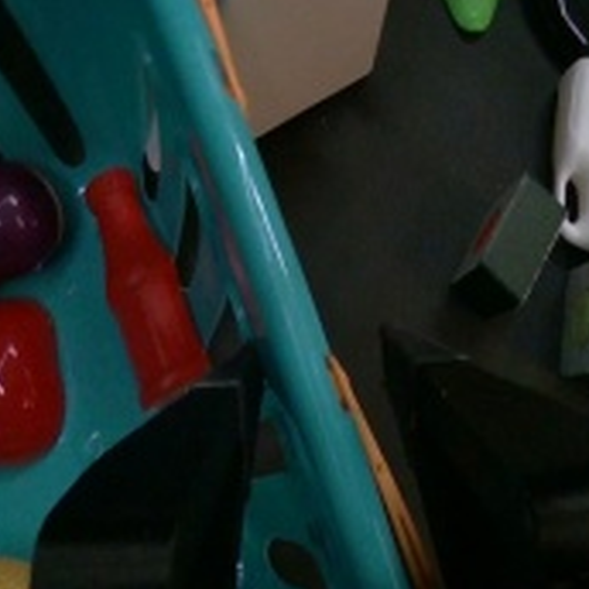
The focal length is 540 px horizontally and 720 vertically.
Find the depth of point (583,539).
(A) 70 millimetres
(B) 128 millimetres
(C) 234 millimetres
(A) 70 millimetres
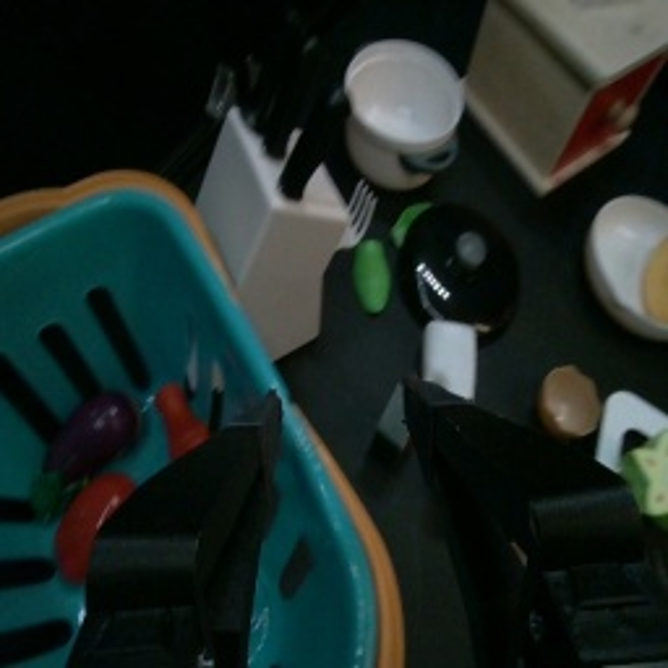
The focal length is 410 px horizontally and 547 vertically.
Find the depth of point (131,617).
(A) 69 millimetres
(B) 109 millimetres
(A) 69 millimetres
